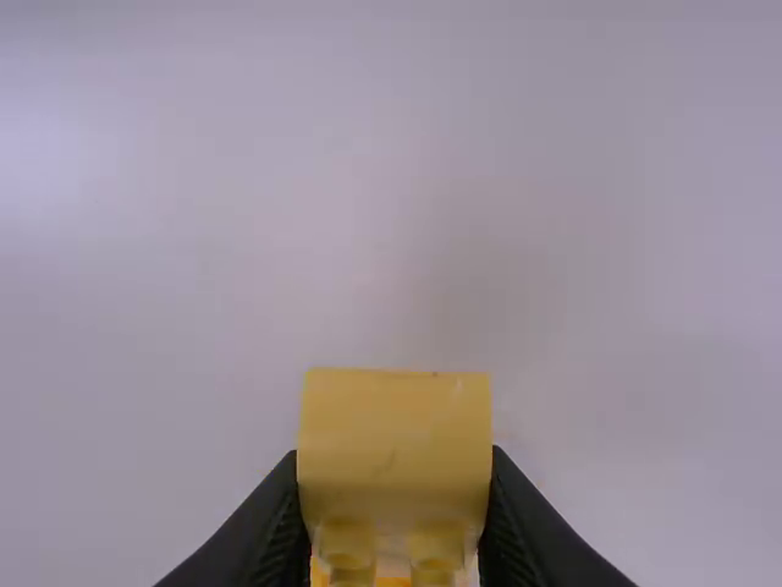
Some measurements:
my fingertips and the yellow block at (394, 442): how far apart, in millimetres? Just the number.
20
